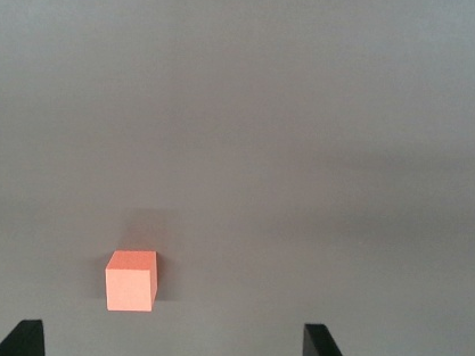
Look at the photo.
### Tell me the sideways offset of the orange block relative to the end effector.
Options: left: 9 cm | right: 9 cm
left: 9 cm

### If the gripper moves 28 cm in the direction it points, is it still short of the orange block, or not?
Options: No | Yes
Yes

